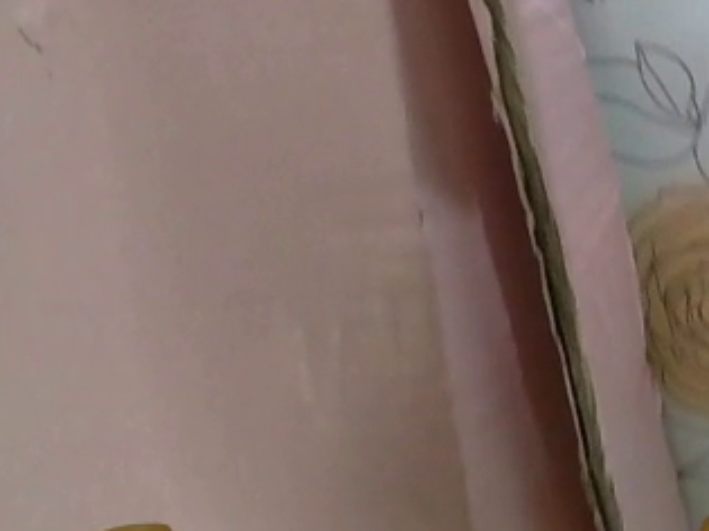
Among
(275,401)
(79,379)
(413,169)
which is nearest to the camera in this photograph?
(413,169)

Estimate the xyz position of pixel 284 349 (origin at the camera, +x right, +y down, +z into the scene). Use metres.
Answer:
(-0.009, 0.011, 0.113)

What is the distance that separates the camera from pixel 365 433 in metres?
0.108

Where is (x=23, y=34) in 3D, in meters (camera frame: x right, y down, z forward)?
(-0.048, -0.034, 0.131)

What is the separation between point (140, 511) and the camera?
140 mm

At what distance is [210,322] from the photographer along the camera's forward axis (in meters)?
0.120

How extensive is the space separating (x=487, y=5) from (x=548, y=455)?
55 mm

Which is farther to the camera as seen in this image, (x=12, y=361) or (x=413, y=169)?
(x=12, y=361)

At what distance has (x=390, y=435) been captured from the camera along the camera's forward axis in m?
0.105

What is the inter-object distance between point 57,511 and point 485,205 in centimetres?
9.9

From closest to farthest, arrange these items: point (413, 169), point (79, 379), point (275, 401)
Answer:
point (413, 169), point (275, 401), point (79, 379)

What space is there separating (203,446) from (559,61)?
0.234 ft

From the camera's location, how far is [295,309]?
11.0 centimetres

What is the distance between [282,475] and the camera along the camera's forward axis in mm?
118

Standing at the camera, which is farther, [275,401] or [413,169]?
[275,401]

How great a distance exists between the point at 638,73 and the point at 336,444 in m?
0.064

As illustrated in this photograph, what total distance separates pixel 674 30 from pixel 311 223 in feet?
0.178

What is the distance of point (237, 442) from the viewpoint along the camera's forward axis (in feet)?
0.399

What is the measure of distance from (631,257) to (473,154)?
37mm

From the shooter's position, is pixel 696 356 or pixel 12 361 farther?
pixel 12 361

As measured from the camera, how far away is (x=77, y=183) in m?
0.131

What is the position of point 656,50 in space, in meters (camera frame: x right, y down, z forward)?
(0.041, -0.029, 0.114)

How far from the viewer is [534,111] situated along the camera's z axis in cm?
9.4
